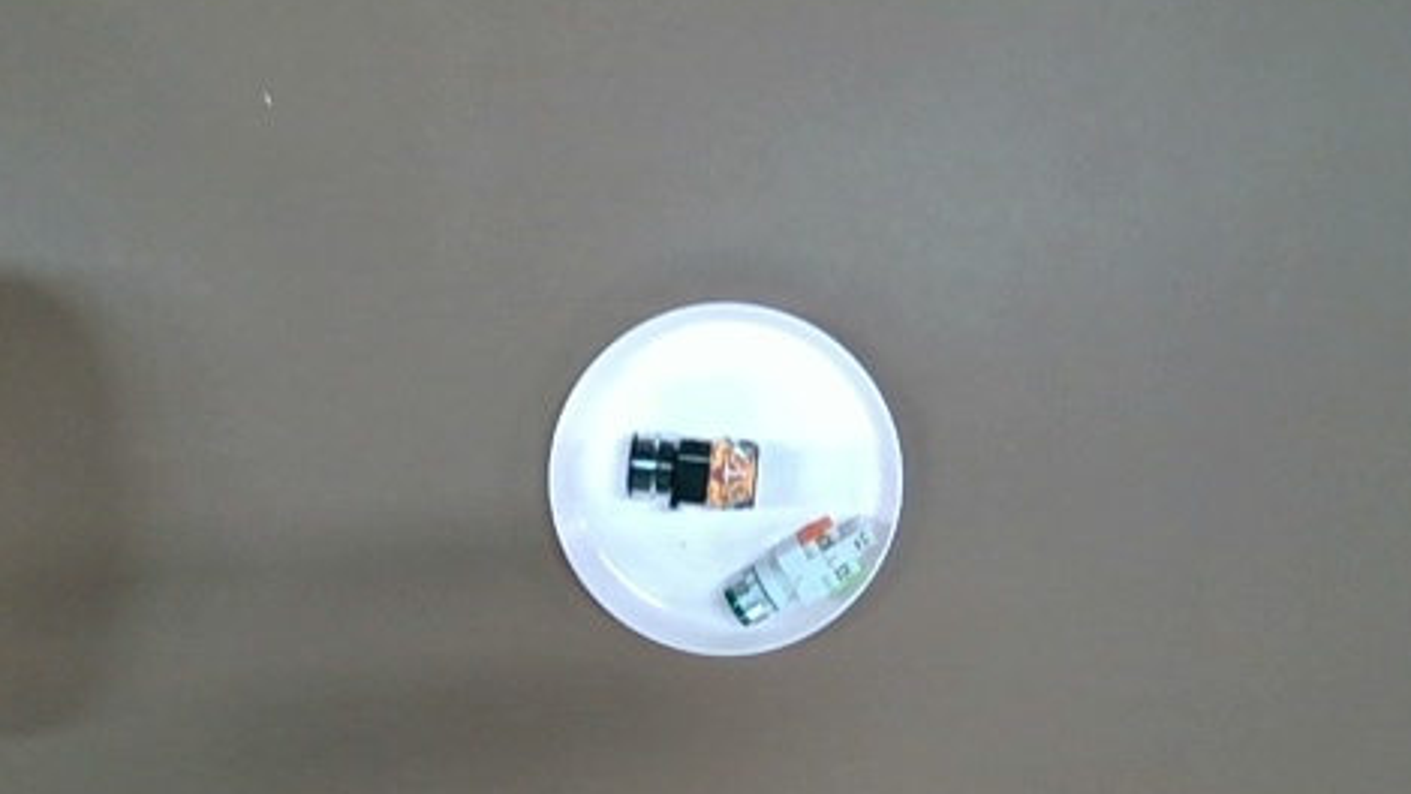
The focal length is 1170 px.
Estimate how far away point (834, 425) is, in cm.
61.5
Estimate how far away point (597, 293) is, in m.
0.614
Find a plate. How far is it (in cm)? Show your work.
Position in the image: (714, 368)
Edges: (549, 479), (901, 479)
Apparent size = 901 - 549 = 352 px
True size ≈ 18.5 cm
Distance from the camera = focal length · true size / apparent size = 1170 · 18.5 / 352 = 61.5 cm
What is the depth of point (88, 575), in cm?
63.9
